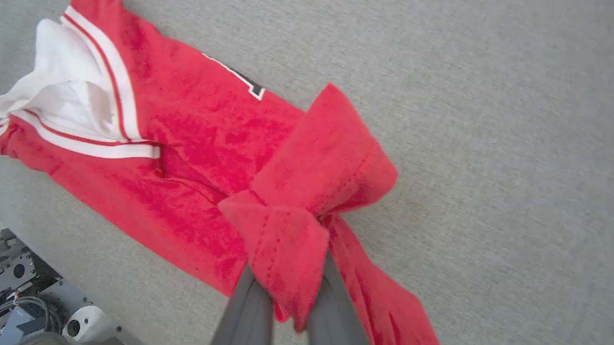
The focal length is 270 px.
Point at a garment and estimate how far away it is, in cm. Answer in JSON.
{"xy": [222, 172], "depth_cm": 20.0}
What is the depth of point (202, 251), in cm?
19.6
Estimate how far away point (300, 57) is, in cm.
21.9
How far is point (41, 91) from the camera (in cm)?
21.6
